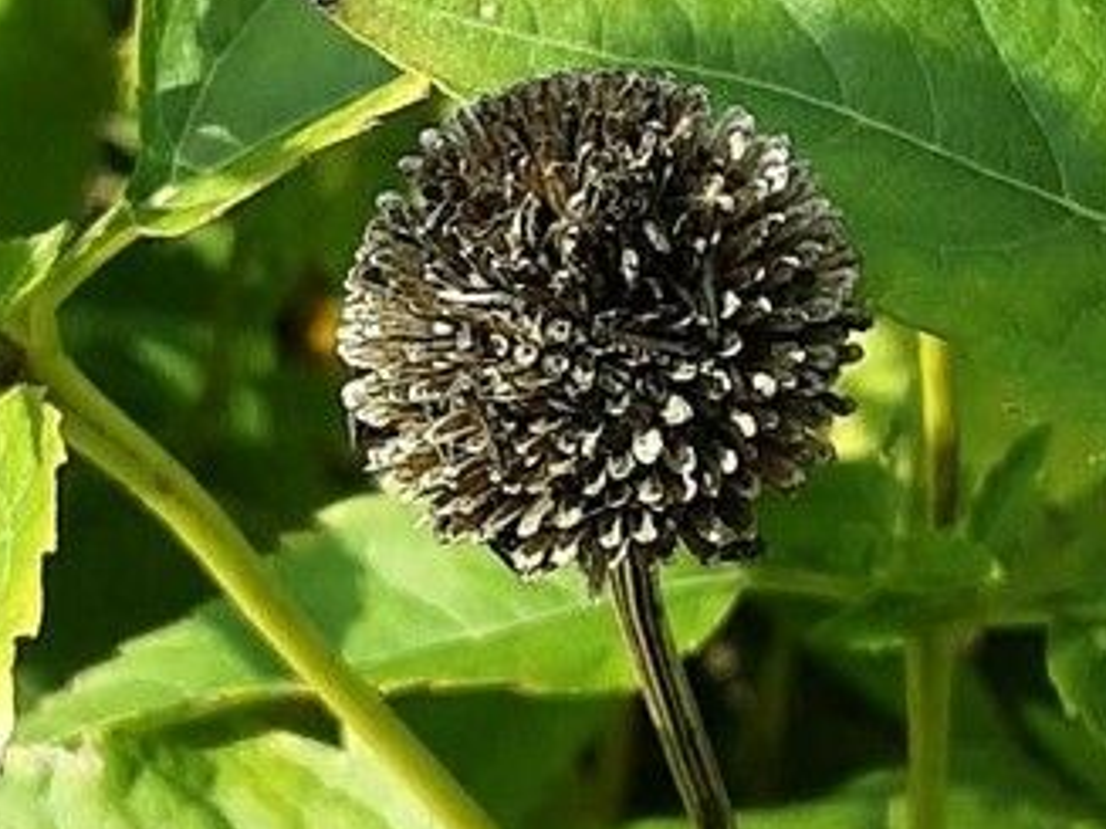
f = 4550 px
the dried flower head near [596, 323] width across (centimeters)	2
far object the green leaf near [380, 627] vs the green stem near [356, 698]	green leaf
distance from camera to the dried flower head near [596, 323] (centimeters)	17
